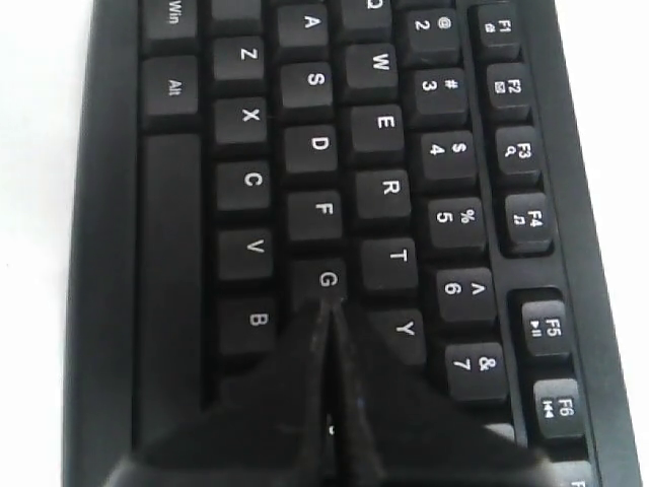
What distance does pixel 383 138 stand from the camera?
5.53 inches

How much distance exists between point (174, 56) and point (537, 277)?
121mm

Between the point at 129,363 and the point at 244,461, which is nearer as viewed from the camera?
the point at 244,461

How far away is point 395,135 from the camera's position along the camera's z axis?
0.462ft

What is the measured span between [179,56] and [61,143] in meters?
0.049

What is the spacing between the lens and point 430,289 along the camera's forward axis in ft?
0.435

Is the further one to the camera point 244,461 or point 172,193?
point 172,193

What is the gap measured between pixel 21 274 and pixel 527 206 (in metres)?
0.147

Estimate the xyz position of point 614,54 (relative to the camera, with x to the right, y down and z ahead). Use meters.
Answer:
(0.096, -0.056, 0.166)

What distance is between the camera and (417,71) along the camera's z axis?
144 millimetres

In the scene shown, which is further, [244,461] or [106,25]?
[106,25]

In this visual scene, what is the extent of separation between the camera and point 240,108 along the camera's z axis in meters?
0.143

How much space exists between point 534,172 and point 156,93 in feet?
0.357

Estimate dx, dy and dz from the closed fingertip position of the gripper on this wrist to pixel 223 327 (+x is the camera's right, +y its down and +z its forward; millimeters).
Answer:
(-28, -7, 10)

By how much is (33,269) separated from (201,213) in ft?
0.188

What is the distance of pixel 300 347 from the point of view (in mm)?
91

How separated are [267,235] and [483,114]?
71 millimetres

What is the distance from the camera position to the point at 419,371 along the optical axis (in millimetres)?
128

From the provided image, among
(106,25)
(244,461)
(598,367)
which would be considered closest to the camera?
(244,461)

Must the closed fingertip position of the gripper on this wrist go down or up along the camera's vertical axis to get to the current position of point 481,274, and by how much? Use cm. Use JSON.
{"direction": "up", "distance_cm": 2.0}

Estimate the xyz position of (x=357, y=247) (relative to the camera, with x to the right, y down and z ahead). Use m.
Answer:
(0.009, 0.006, 0.135)

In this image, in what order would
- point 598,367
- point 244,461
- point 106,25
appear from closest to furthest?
point 244,461
point 598,367
point 106,25

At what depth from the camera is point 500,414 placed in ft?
0.415

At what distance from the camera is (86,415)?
0.129 metres

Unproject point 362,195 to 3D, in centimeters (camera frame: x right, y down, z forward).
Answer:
(1.1, -0.8, 13.7)

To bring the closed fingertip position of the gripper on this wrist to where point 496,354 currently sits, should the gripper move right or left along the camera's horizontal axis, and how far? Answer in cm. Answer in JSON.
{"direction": "right", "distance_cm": 4.2}

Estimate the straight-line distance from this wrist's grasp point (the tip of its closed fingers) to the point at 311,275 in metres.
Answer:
0.024
